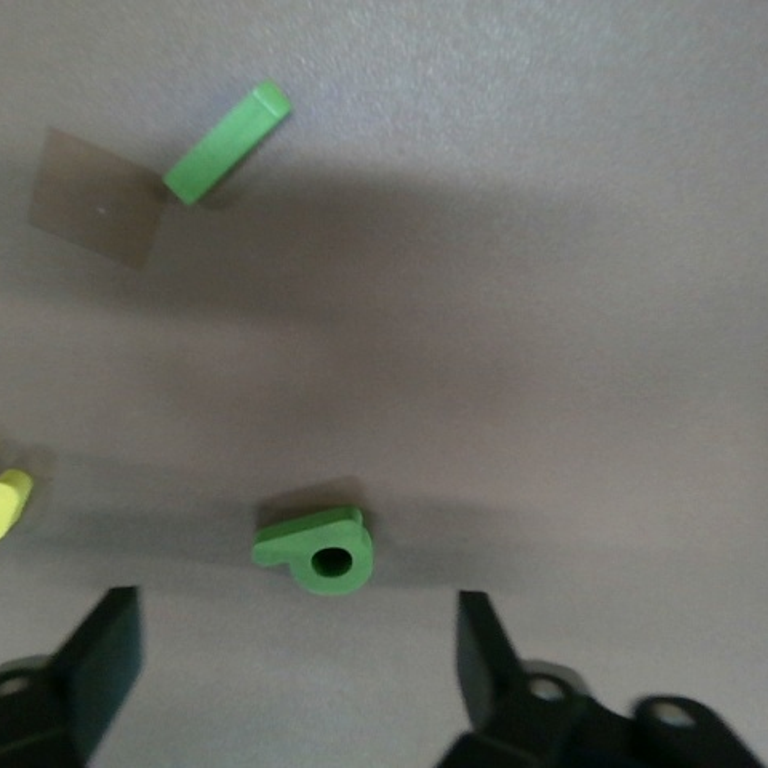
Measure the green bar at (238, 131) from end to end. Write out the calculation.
Physical size ≈ 3.3 cm
Opposite edges: (175, 193), (281, 91)
Size in the image = √((281 - 175)² + (193 - 91)²) = 147 px
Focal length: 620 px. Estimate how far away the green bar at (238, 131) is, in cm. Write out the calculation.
Distance from the camera = focal length × physical size / size in the image = 620 × 3.3 / 147 = 13.9 cm
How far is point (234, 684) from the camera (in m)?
0.204
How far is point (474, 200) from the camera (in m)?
0.146
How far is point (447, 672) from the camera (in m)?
0.200
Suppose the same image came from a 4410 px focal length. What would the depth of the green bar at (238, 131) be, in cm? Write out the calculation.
Distance from the camera = focal length × physical size / size in the image = 4410 × 3.3 / 147 = 99.0 cm
